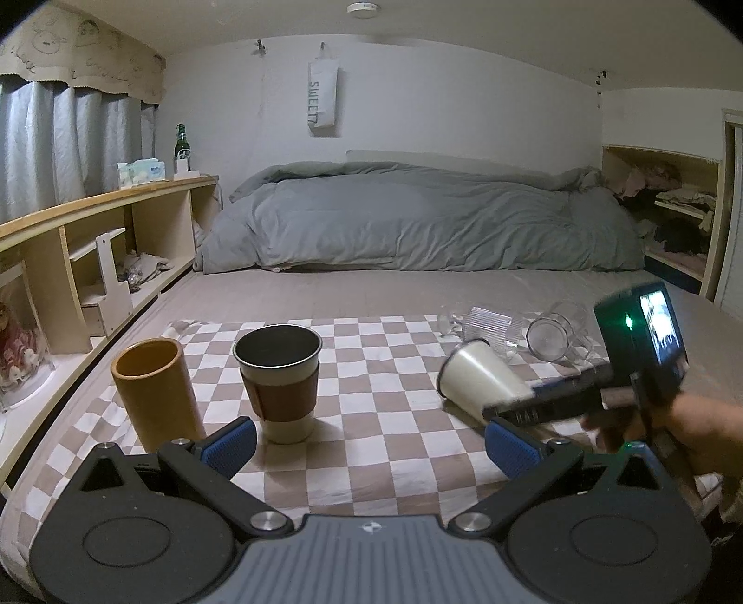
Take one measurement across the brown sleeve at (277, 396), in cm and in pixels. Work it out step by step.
True size ≈ 6.4 cm
Edge pixels: (250, 400), (316, 391)
Apparent size = √((316 − 250)² + (400 − 391)²) = 67 px
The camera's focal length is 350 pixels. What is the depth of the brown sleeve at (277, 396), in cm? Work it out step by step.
Depth = focal length × true size ÷ apparent size = 350 × 6.4 ÷ 67 = 33.4 cm
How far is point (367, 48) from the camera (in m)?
1.102
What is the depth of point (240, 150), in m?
1.255
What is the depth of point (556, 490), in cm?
7.4
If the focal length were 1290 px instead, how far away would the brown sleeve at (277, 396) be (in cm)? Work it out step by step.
Depth = focal length × true size ÷ apparent size = 1290 × 6.4 ÷ 67 = 123.2 cm
